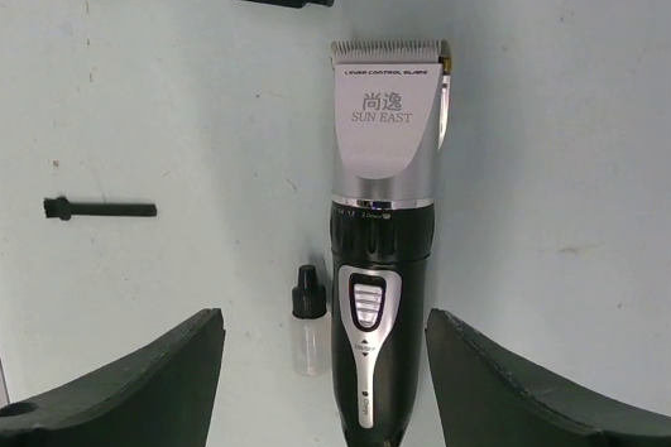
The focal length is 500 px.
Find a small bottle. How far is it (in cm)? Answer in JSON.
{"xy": [310, 322], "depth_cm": 23.1}
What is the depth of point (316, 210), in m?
0.23
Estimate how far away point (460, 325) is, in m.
0.13
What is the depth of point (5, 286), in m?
0.33
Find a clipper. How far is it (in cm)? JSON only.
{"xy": [391, 83], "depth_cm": 17.4}
